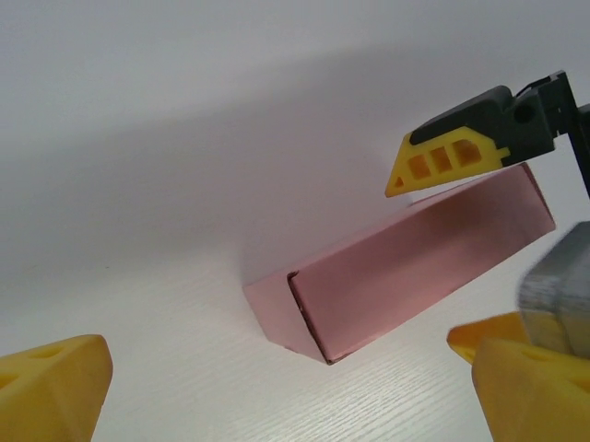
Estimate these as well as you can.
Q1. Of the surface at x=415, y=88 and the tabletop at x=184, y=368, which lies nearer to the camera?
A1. The tabletop at x=184, y=368.

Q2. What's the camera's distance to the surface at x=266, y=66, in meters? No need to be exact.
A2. 0.28m.

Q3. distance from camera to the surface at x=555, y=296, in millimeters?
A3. 84mm.

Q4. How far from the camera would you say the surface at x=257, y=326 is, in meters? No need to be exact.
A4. 0.24m.

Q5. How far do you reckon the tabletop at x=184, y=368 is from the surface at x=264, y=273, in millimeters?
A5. 77mm.

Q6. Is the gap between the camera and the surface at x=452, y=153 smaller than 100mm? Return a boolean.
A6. False

